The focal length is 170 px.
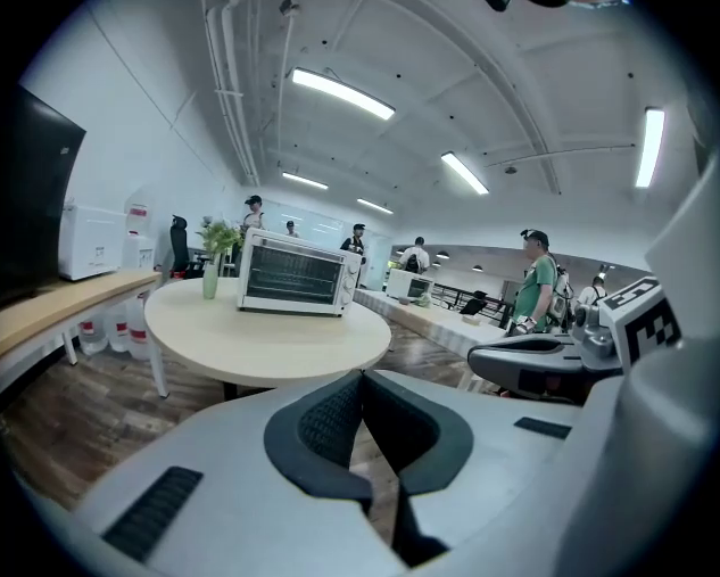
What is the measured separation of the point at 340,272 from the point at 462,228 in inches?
214.85

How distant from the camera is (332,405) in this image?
7.6 cm

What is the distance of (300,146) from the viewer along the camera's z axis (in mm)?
3804

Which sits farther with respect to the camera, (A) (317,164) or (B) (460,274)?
(B) (460,274)

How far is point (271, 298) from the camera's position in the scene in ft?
1.934

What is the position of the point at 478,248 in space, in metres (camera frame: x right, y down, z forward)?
(3.504, -1.188, 4.461)

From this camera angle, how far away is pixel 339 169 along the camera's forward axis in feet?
15.803

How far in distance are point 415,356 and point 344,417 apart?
8.605 ft

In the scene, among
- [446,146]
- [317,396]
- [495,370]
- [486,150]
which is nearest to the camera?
[317,396]

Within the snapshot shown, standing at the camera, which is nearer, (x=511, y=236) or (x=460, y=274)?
(x=511, y=236)

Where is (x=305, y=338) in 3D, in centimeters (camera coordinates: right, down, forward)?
(-16.5, 15.1, 49.7)

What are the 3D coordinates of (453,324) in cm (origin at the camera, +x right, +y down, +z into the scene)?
(66.9, 26.2, 113.7)

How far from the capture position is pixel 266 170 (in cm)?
444.6

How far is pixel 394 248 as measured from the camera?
6478 mm

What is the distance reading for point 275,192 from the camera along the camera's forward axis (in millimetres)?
4794

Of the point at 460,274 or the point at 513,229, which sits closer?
the point at 513,229

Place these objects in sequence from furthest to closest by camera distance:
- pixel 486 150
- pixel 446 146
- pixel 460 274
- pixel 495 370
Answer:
1. pixel 460 274
2. pixel 446 146
3. pixel 486 150
4. pixel 495 370

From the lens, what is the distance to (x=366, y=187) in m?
5.700

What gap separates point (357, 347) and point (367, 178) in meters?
5.951

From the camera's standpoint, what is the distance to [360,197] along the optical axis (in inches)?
234.27

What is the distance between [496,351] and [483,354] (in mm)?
15

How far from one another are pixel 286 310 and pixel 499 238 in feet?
17.732

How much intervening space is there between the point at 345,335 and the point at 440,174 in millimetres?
5182
